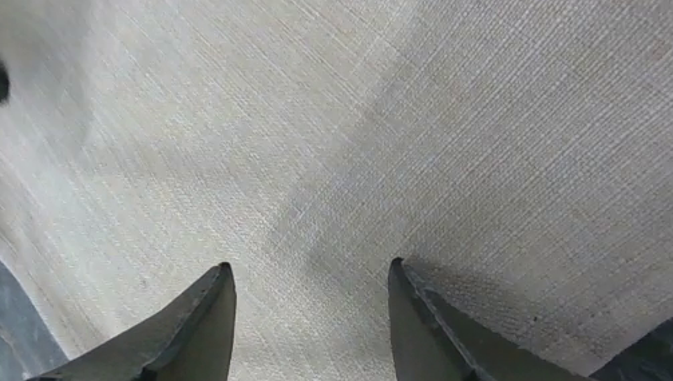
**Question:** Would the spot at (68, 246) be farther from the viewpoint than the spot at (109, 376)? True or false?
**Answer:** true

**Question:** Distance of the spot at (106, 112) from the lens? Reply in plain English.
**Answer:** It's roughly 8.4 inches from the lens.

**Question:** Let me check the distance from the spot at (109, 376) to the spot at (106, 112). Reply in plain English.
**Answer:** They're about 6.1 inches apart.

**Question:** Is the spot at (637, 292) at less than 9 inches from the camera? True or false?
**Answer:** true

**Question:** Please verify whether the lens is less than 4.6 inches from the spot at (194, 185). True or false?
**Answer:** false

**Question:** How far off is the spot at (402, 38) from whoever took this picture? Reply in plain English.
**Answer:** It's 5.8 inches away.

